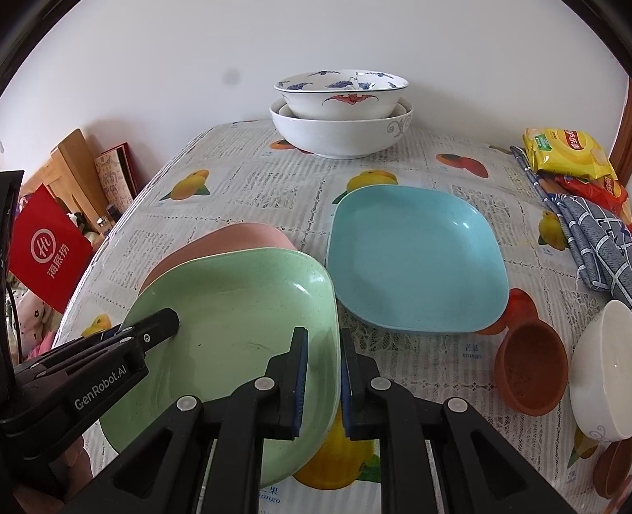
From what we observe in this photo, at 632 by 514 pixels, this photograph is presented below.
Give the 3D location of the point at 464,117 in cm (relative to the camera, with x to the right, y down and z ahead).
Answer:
(27.1, -26.4, 35.4)

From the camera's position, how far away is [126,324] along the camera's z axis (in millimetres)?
132

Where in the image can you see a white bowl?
(606, 369)

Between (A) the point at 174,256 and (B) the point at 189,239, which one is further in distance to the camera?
(B) the point at 189,239

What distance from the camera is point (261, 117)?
44.2 centimetres

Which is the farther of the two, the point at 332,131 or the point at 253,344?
the point at 332,131

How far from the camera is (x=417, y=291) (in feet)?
0.60

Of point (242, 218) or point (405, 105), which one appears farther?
point (405, 105)

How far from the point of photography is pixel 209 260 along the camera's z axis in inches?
6.57

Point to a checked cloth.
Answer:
(598, 238)

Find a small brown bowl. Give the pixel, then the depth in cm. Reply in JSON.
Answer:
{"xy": [527, 369], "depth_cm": 12.3}

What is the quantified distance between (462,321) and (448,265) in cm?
5.4

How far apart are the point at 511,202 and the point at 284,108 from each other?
1.085 ft

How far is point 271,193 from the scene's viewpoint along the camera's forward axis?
0.905 ft

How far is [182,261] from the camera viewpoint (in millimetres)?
198

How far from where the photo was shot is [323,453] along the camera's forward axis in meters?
0.12

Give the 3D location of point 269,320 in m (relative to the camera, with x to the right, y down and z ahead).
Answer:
(-0.029, 0.040, 0.152)

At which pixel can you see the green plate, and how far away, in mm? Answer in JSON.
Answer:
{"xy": [234, 332], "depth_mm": 152}

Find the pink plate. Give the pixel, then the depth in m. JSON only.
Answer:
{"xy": [230, 242], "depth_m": 0.210}

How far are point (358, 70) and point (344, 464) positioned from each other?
1.596ft

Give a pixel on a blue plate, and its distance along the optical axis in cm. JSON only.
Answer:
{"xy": [417, 259], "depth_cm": 20.2}

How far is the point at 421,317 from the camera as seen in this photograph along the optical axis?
0.559ft

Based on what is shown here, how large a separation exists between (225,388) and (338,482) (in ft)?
0.30
